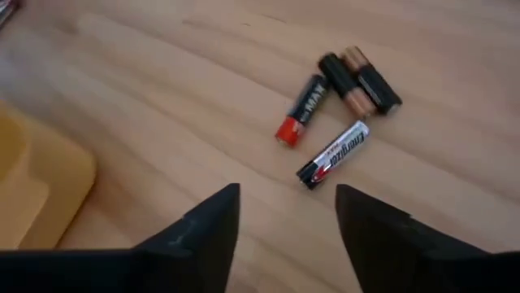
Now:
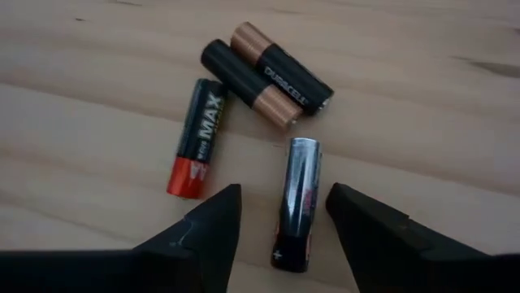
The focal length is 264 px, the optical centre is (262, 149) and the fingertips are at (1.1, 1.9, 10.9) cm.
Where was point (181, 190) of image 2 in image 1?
[285, 136]
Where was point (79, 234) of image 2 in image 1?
[212, 150]
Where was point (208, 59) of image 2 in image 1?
[322, 63]
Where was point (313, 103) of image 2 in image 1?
[384, 105]
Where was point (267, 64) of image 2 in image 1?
[361, 75]
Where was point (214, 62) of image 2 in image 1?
[326, 66]
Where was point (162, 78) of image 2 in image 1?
[288, 69]
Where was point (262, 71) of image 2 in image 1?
[356, 78]
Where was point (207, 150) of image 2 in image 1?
[307, 118]
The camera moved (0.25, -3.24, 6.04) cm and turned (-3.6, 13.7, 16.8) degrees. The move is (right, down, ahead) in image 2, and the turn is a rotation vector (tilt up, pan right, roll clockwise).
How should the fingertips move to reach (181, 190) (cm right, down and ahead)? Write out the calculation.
Match in image 1: (285, 136)
Lens distortion: small
Corrected for the turn = (285, 136) rotated by (3.6, -13.7, -16.8) degrees = (215, 122)
Shift in y = 122 − 190 = -68 px
Pixels from centre = 122 − 149 = -27 px
Depth = (focal length × move down − pixels from centre × move ahead) / shift = (264 × (-3.24) − (-27) × 6.04) / (-68) = (-855.36 − (-163.08)) / (-68) = -692.28 / (-68) = 10.2 cm
Right of the camera = (x − centre x) × depth / focal length = (181 − 262) × 10.2 / 264 = -3.1 cm
Down from the camera = (y − centre y) × depth / focal length = (190 − 149) × 10.2 / 264 = 1.6 cm
Offset = (right, down, depth) − fingertips = (-3.1, 1.6, 10.2) − (1.1, 1.9, 10.9) = (-4.2, -0.3, -0.7) cm
If I closed now, would that point be between the fingertips? maybe
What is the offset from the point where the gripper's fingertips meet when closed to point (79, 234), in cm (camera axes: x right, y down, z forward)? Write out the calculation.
Match in image 1: (212, 150)
Lens distortion: small
Corrected for the turn = (212, 150) rotated by (3.6, -13.7, -16.8) degrees = (143, 158)
Shift in y = 158 − 234 = -76 px
Pixels from centre = 158 − 149 = 9 px
Depth = (focal length × move down − pixels from centre × move ahead) / shift = (264 × (-3.24) − 9 × 6.04) / (-76) = (-855.36 − 54.36) / (-76) = -909.72 / (-76) = 12.0 cm
Right of the camera = (x − centre x) × depth / focal length = (79 − 262) × 12.0 / 264 = -8.3 cm
Down from the camera = (y − centre y) × depth / focal length = (234 − 149) × 12.0 / 264 = 3.9 cm
Offset = (right, down, depth) − fingertips = (-8.3, 3.9, 12.0) − (1.1, 1.9, 10.9) = (-9.4, 2.0, 1.1) cm
If I closed now, would that point be between the fingertips? no
